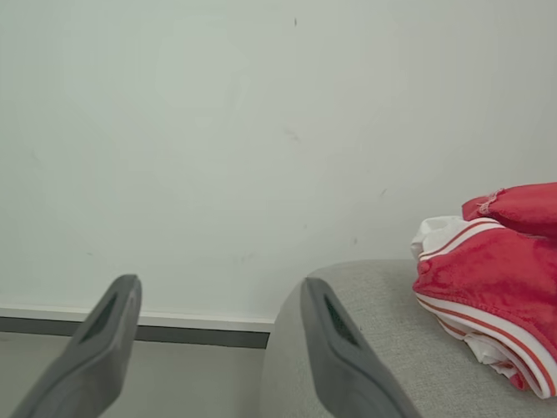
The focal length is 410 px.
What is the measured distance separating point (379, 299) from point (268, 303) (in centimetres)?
40.7

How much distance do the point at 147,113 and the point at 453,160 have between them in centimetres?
49.7

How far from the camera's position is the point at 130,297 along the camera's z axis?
3.64 inches

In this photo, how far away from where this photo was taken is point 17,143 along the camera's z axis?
0.640 meters

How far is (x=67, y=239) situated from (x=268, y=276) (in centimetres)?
37.8

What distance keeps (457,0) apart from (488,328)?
500mm

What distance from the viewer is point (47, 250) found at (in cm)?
71.2

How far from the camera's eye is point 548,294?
0.983 feet

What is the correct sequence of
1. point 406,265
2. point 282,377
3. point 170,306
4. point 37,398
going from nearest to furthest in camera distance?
1. point 37,398
2. point 282,377
3. point 406,265
4. point 170,306

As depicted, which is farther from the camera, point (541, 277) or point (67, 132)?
point (67, 132)

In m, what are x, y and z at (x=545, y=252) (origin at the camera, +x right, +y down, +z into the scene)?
(0.200, 0.033, 0.326)

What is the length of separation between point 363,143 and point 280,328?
1.140 ft

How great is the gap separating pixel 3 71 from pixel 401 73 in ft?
1.977

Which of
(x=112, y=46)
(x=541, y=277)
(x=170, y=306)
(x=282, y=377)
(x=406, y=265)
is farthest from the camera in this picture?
(x=170, y=306)

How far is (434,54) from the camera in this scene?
0.652 meters

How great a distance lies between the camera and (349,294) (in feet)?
1.392

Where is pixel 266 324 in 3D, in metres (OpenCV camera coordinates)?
(-0.024, 0.228, 0.792)

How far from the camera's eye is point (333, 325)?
9.3cm

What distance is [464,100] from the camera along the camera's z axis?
2.227ft

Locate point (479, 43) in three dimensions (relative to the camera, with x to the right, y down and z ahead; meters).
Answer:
(0.285, -0.234, 0.650)

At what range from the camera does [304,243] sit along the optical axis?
2.447 feet

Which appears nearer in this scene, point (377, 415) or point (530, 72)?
point (377, 415)
